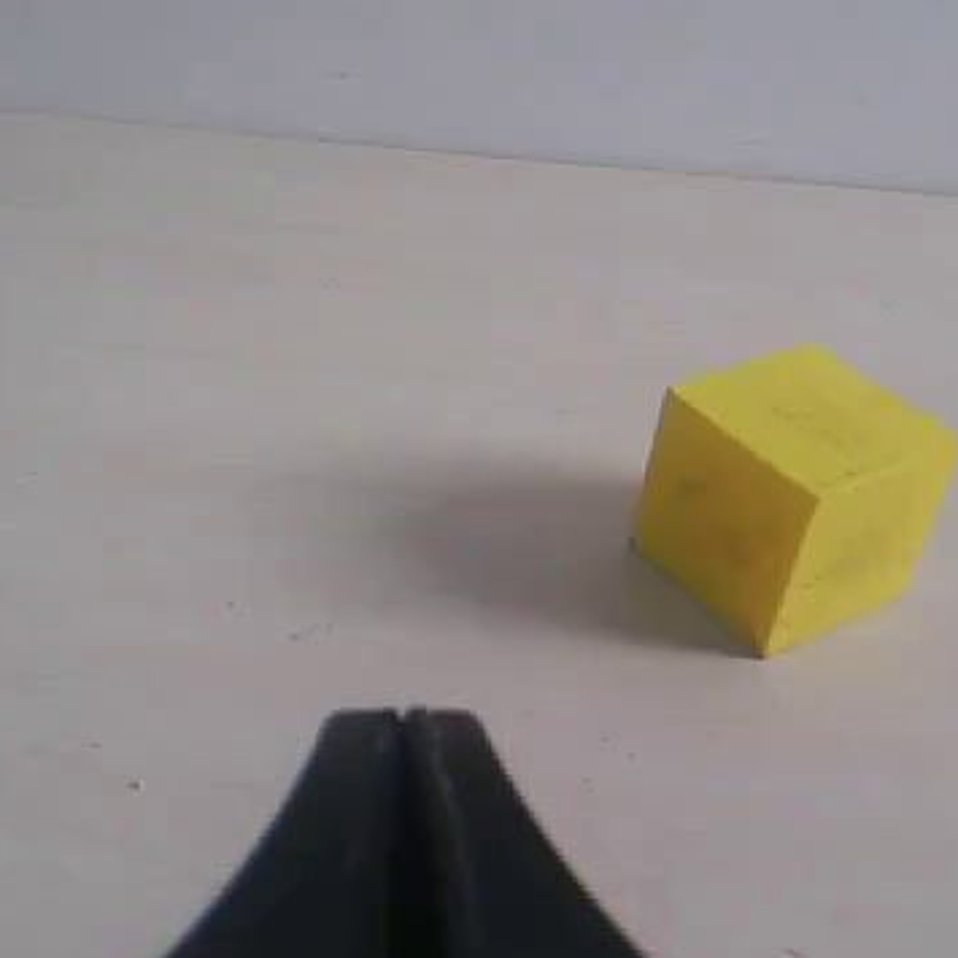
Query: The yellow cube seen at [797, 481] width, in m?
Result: 0.09 meters
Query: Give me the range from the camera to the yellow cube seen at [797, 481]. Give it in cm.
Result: 35 centimeters
